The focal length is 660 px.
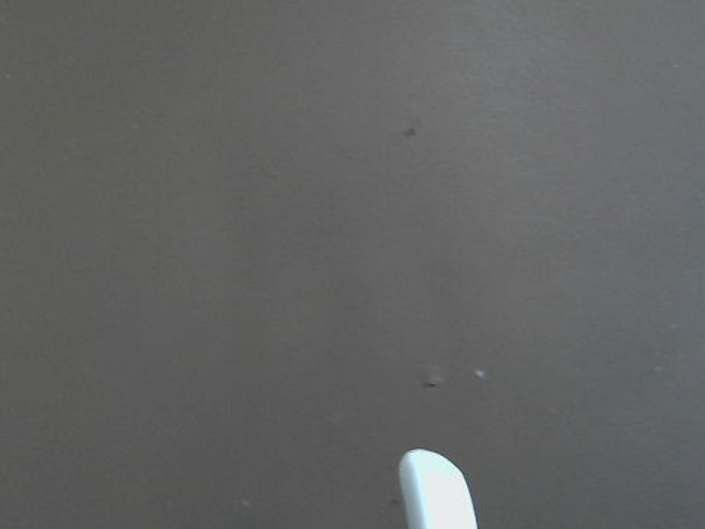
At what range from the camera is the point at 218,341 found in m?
0.239

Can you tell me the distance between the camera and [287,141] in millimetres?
262

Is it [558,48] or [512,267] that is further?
[558,48]

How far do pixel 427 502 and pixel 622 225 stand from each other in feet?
0.412

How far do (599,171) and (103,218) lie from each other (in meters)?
0.189

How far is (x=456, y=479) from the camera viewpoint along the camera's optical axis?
15.3 centimetres

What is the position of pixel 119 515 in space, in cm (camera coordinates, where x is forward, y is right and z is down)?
(22.5, -7.8, 8.4)

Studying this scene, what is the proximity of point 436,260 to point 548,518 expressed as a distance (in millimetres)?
92

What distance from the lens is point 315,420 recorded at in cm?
22.2

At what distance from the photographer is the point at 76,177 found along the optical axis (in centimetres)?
27.8

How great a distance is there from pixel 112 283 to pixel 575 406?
173mm

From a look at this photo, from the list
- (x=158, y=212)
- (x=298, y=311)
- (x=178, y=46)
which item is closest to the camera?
(x=298, y=311)

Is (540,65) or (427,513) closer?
(427,513)

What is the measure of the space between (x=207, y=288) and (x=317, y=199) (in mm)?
52

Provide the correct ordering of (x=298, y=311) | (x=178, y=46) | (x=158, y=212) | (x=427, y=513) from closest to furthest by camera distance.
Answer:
(x=427, y=513) < (x=298, y=311) < (x=158, y=212) < (x=178, y=46)

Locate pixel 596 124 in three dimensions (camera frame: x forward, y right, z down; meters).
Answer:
(0.237, 0.089, -0.051)

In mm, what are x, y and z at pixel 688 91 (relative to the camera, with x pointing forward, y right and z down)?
(233, 121, -63)

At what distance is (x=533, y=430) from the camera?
0.674 feet

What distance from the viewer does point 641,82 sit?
0.239 meters

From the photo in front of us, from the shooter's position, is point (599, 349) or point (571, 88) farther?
point (571, 88)

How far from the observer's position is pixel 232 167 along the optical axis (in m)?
0.264

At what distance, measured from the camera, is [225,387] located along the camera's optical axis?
23.3 centimetres

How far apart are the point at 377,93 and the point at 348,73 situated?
0.016m
